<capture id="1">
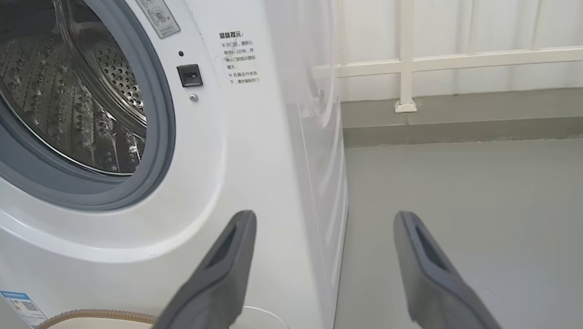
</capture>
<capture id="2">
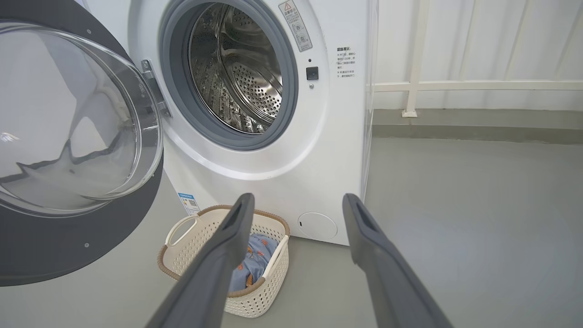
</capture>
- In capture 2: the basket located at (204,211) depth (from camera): 24.5 in
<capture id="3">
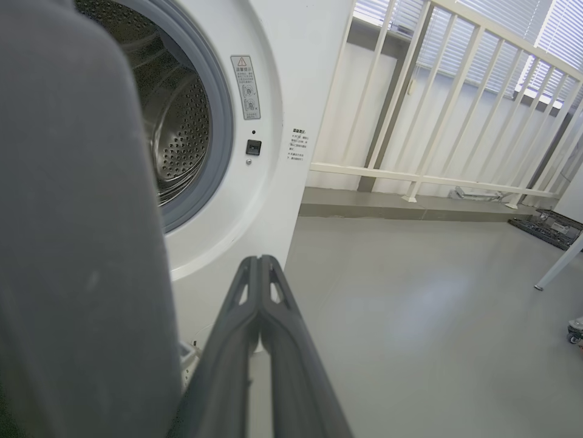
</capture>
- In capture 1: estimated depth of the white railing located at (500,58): 38.8 in
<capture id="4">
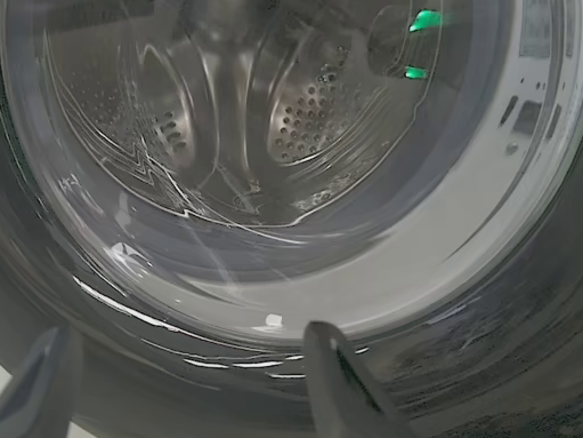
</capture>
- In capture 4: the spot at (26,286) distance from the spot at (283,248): 7.5 in
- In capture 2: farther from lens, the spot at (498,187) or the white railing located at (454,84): the white railing located at (454,84)
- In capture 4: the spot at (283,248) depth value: 17.3 in
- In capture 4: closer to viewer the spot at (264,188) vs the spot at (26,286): the spot at (26,286)
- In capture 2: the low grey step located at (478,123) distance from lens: 38.0 in
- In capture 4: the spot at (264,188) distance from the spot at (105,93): 5.3 in
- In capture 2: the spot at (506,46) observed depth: 34.7 in
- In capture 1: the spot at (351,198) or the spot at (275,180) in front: the spot at (275,180)
